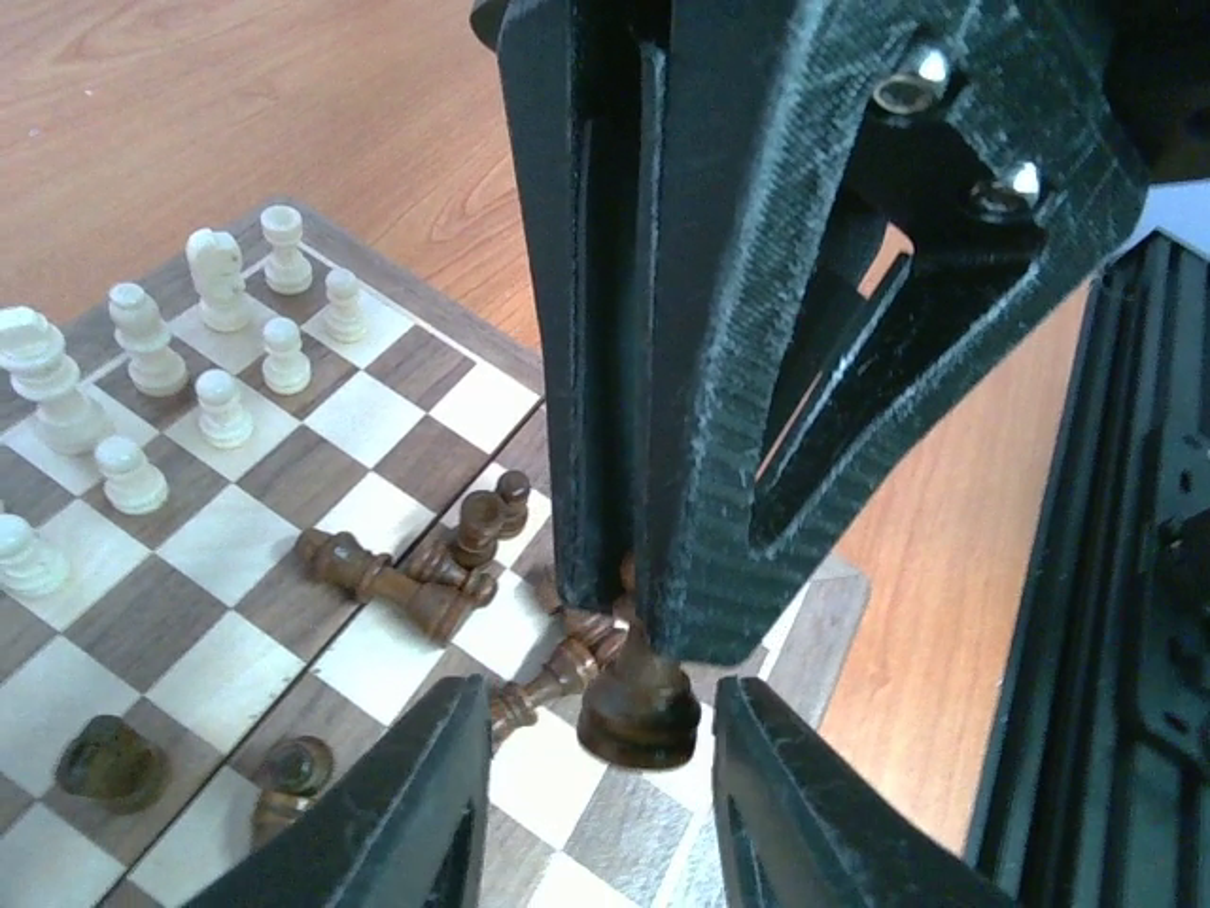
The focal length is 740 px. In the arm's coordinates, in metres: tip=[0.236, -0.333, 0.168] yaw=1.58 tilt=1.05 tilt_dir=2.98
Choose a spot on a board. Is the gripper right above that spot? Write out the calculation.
Board: at (191, 628)
Going straight down, the gripper lands at: (603, 724)
Error right in the image ≈ -0.086 m
Error up in the image ≈ 0.053 m
Image right, in the arm's axes = (cos(yaw), sin(yaw)) = (cos(1.58), sin(1.58)) = (-0.009, 1.000)
Image up, in the arm's axes = (-sin(yaw), cos(yaw)) = (-1.000, -0.009)
Move = error right × image right + error up × image up = -0.086 × (-0.009, 1.000) + 0.053 × (-1.000, -0.009) = (-0.052, -0.086) m
Goal = tip + move = (0.236, -0.333) + (-0.052, -0.086) = (0.184, -0.419) m
Length of the move = √((-0.052)² + (-0.086)²) = 0.100 m
Lined up (within 0.02 m)? 0.100 ≥ 0.02, so no
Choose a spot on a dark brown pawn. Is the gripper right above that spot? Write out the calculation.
Dark brown pawn: at (110, 765)
Going straight down, the gripper lands at: (603, 724)
Error right in the image ≈ -0.085 m
Error up in the image ≈ 0.010 m (measured parallel to the ground, though from here the point appears below the landing spot)
Image right, in the arm's axes = (cos(yaw), sin(yaw)) = (cos(1.58), sin(1.58)) = (-0.009, 1.000)
Image up, in the arm's axes = (-sin(yaw), cos(yaw)) = (-1.000, -0.009)
Move = error right × image right + error up × image up = -0.085 × (-0.009, 1.000) + 0.010 × (-1.000, -0.009) = (-0.009, -0.085) m
Goal = tip + move = (0.236, -0.333) + (-0.009, -0.085) = (0.227, -0.418) m
Length of the move = √((-0.009)² + (-0.085)²) = 0.085 m
Lined up (within 0.02 m)? 0.085 ≥ 0.02, so no
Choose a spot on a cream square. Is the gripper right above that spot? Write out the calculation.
Cream square: at (237, 670)
Going straight down, the gripper lands at: (603, 724)
Error right in the image ≈ -0.071 m
Error up in the image ≈ 0.042 m
Image right, in the arm's axes = (cos(yaw), sin(yaw)) = (cos(1.58), sin(1.58)) = (-0.009, 1.000)
Image up, in the arm's axes = (-sin(yaw), cos(yaw)) = (-1.000, -0.009)
Move = error right × image right + error up × image up = -0.071 × (-0.009, 1.000) + 0.042 × (-1.000, -0.009) = (-0.041, -0.071) m
Goal = tip + move = (0.236, -0.333) + (-0.041, -0.071) = (0.195, -0.404) m
Length of the move = √((-0.041)² + (-0.071)²) = 0.082 m
Lined up (within 0.02 m)? 0.082 ≥ 0.02, so no
